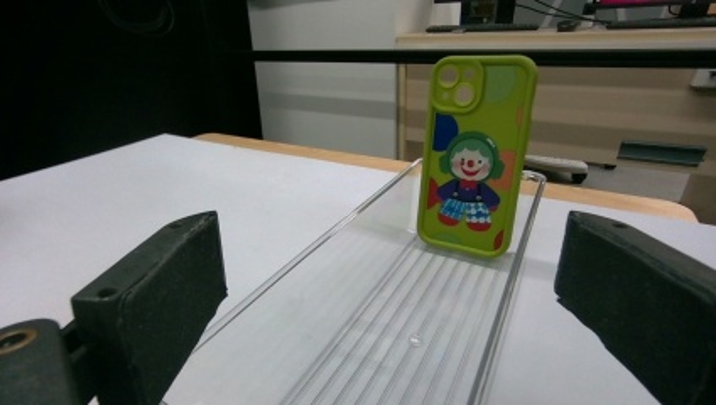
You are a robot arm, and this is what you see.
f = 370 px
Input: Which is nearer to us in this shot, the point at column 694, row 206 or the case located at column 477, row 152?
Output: case located at column 477, row 152
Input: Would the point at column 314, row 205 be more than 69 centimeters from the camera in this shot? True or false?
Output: false
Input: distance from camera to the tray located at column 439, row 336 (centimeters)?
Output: 22.9
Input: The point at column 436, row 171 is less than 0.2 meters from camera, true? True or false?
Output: false
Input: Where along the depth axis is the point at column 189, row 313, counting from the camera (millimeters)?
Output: 80
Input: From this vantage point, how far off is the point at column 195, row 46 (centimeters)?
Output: 152.7
